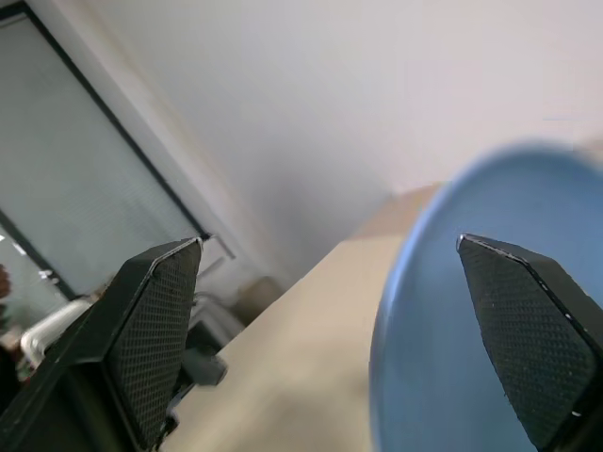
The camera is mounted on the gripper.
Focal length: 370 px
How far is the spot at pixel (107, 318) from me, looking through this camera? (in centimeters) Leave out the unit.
6
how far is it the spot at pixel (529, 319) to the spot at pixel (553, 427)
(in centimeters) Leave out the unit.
2
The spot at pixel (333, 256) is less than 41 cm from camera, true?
no
